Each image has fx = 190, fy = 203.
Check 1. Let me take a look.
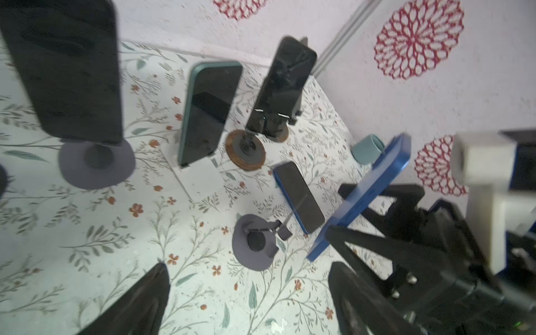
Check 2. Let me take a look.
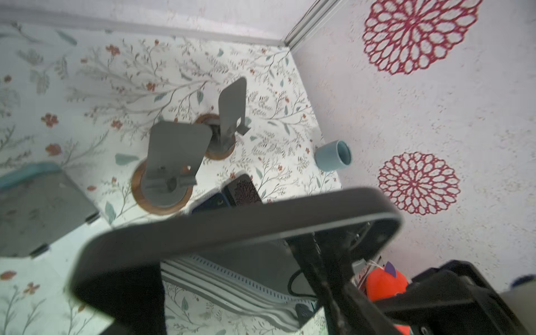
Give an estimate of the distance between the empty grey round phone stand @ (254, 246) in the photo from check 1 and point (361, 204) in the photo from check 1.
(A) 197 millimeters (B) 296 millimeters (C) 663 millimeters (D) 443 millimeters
(A) 197 millimeters
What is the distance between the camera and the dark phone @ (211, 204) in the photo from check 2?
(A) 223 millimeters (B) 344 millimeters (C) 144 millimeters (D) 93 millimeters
(B) 344 millimeters
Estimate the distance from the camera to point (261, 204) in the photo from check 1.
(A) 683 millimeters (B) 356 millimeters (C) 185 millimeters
(B) 356 millimeters
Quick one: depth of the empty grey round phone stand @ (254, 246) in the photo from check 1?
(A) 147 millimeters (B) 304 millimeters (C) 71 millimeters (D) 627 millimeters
(B) 304 millimeters
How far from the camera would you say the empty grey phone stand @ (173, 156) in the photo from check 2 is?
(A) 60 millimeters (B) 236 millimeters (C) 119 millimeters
(B) 236 millimeters
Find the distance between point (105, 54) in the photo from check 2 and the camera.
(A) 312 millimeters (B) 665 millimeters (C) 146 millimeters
(A) 312 millimeters
